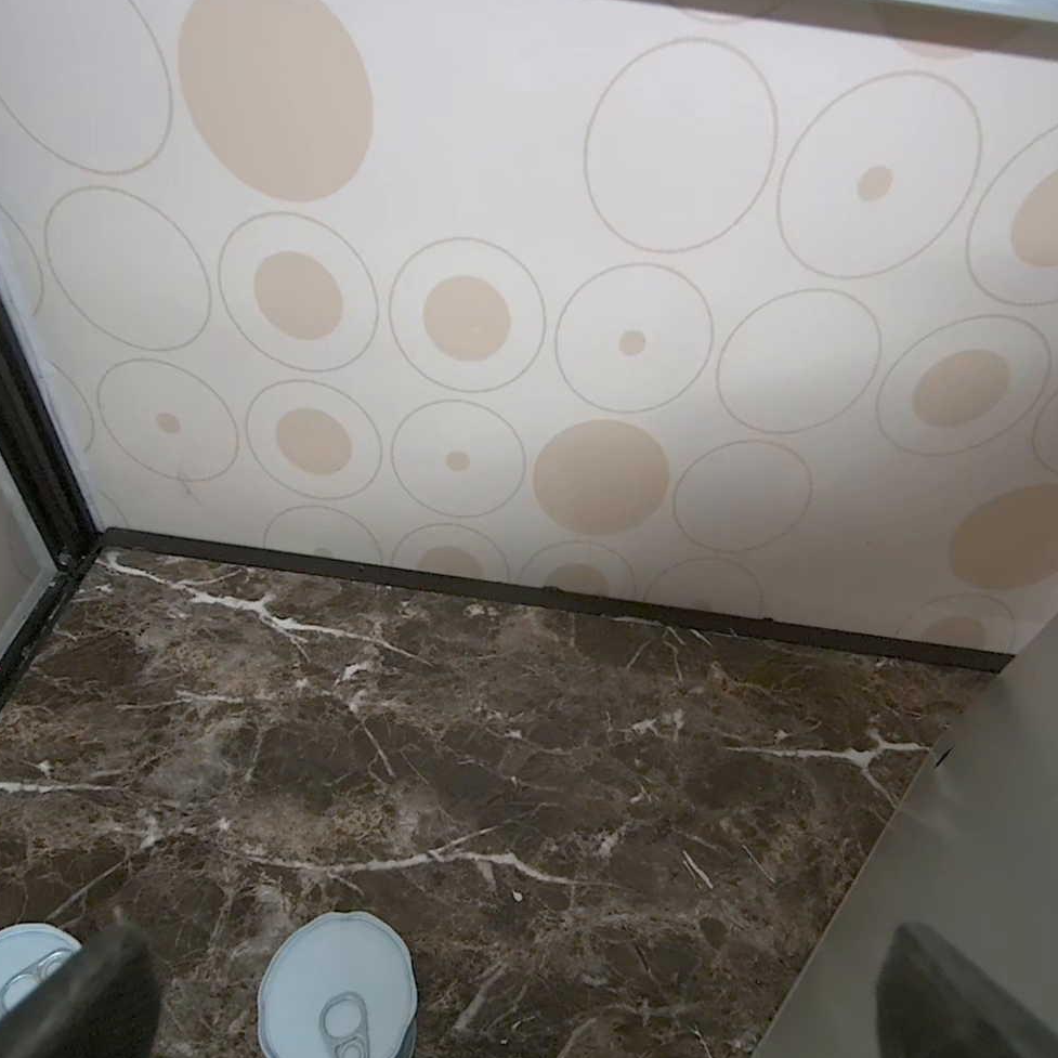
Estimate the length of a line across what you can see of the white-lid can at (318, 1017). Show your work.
True span ≈ 7.3 cm
Edge pixels: (258, 1017), (414, 1017)
Span in the image = 414 − 258 = 156 px
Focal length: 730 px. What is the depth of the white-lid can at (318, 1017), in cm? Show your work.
Distance = focal length × true span ÷ span in the image = 730 × 7.3 ÷ 156 = 34.2 cm
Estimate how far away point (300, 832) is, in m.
0.460
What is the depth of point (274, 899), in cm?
43.3
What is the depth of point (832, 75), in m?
0.373
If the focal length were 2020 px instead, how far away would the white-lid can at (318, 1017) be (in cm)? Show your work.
Distance = focal length × true span ÷ span in the image = 2020 × 7.3 ÷ 156 = 94.5 cm
